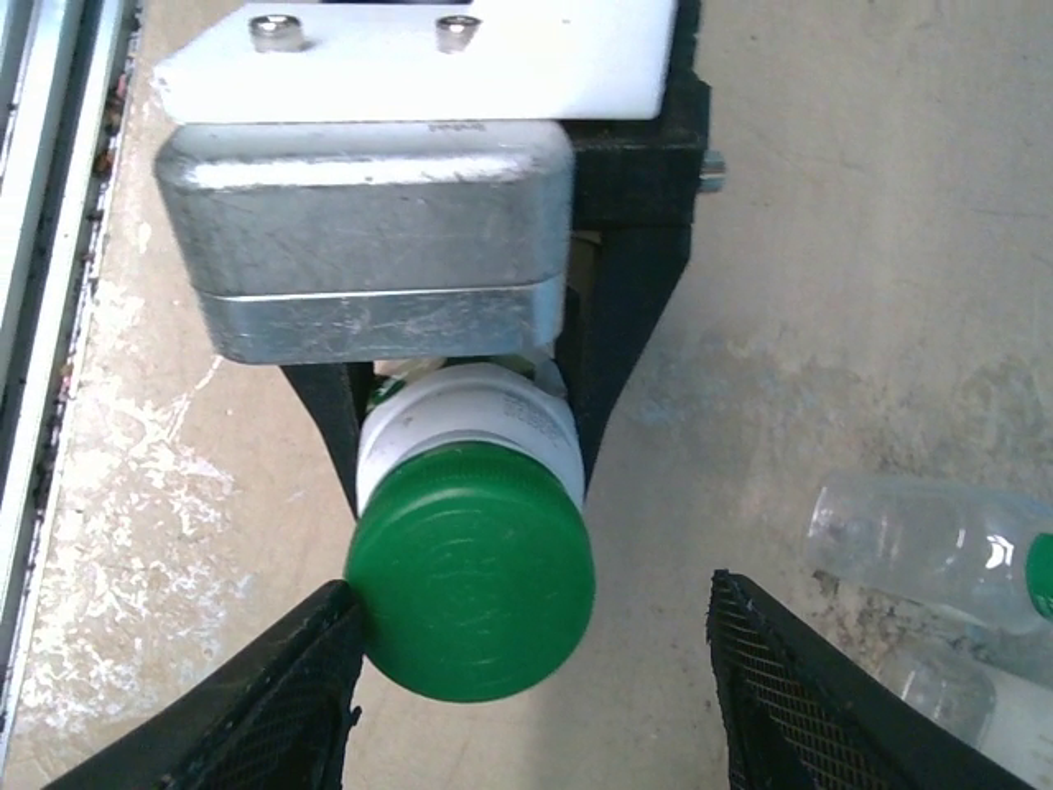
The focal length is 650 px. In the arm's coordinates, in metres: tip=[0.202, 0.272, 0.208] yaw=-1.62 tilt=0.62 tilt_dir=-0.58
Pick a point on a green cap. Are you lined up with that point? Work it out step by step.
Green cap: at (471, 568)
Where the gripper would land if lowered straight down: (529, 605)
Error right in the image ≈ -0.009 m
Error up in the image ≈ 0.007 m
Image right, in the arm's axes = (cos(yaw), sin(yaw)) = (cos(-1.62), sin(-1.62)) = (-0.049, -0.999)
Image up, in the arm's axes = (-sin(yaw), cos(yaw)) = (0.999, -0.049)
Move = error right * image right + error up * image up = -0.009 * (-0.049, -0.999) + 0.007 * (0.999, -0.049) = (0.007, 0.009) m
Target = tip + move = (0.202, 0.272) + (0.007, 0.009) = (0.209, 0.281) m
Distance to move = sqrt(0.007^2 + 0.009^2) = 0.011 m
Lined up (within 0.02 m)? 0.011 < 0.02, so yes
